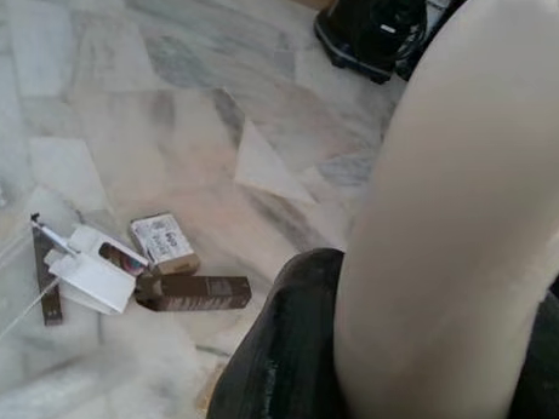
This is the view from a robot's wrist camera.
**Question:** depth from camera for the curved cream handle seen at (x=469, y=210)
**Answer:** 7.7 centimeters

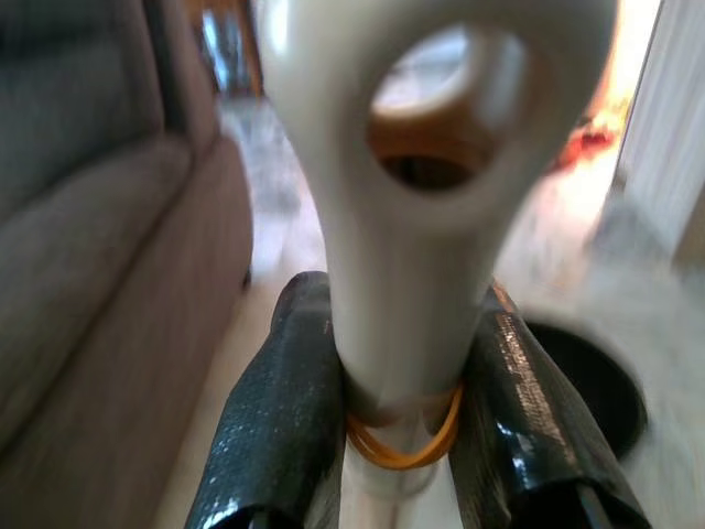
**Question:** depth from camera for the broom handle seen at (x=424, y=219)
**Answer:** 6.7 centimeters

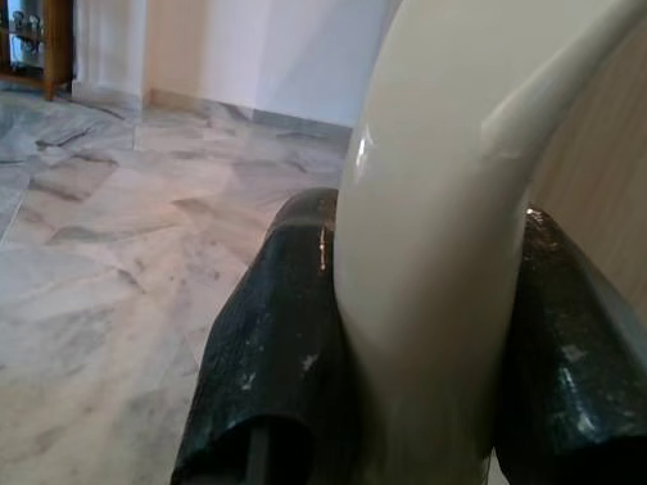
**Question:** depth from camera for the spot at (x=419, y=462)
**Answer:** 6.4 centimeters

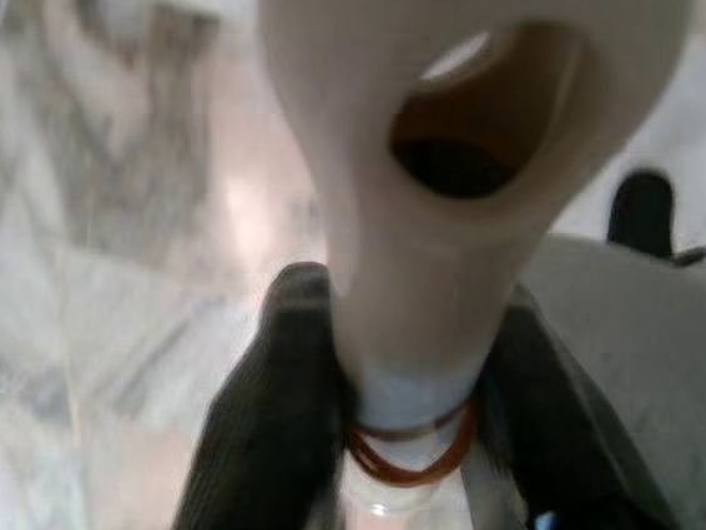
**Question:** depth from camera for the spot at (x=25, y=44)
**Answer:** 59.6 centimeters

